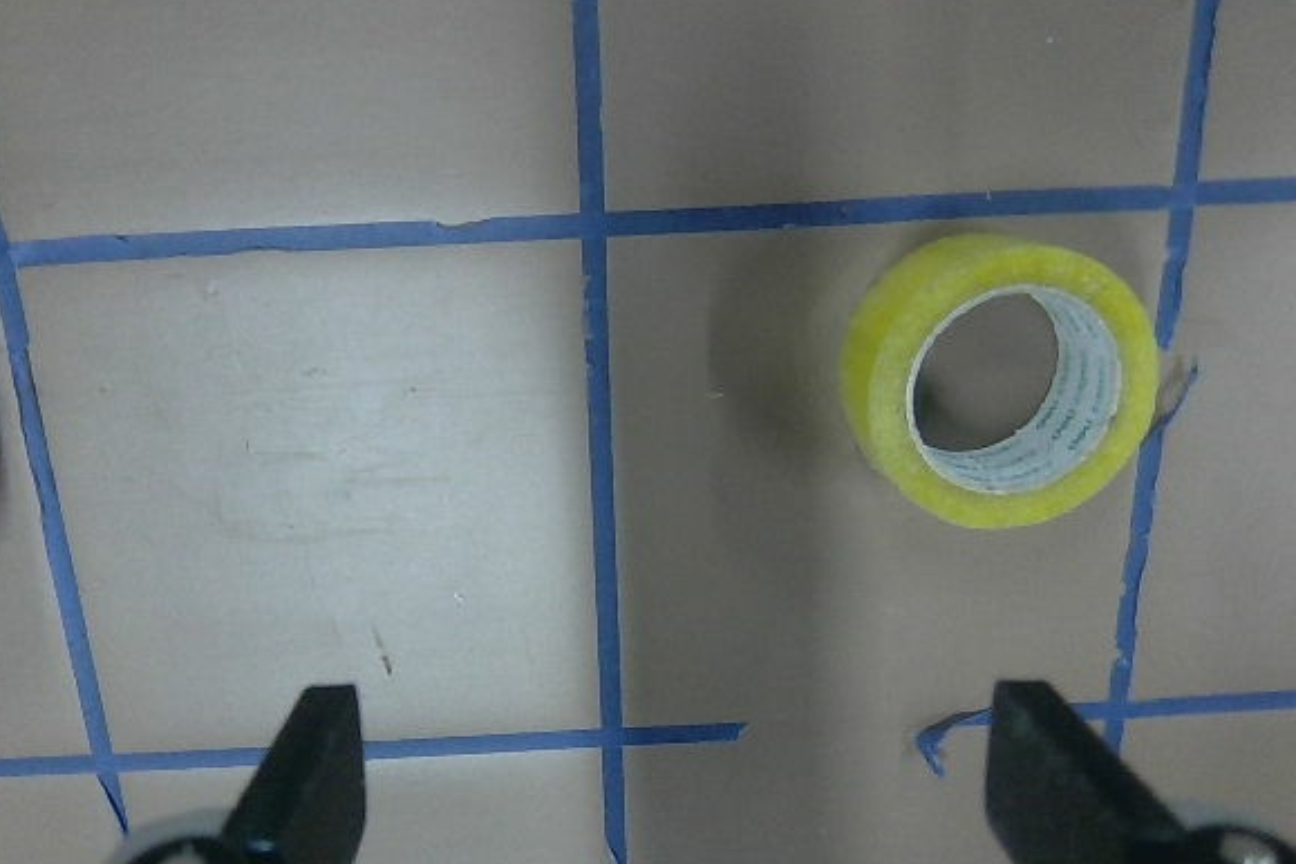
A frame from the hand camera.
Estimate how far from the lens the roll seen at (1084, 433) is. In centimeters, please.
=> 42 cm
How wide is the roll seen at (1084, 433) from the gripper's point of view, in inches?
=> 5 in
